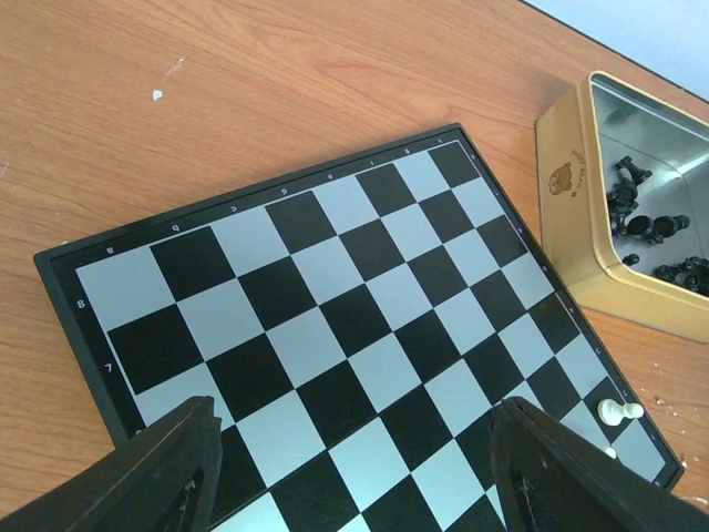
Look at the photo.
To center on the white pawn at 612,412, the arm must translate right.
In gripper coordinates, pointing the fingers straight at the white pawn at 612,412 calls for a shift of 159 millimetres to the right and 122 millimetres down.
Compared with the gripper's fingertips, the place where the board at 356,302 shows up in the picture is higher.
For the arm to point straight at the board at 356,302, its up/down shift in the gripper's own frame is 46 millimetres down.
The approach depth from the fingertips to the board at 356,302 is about 137 millimetres.
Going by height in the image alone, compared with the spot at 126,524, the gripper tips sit higher.
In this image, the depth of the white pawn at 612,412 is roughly 266 millimetres.
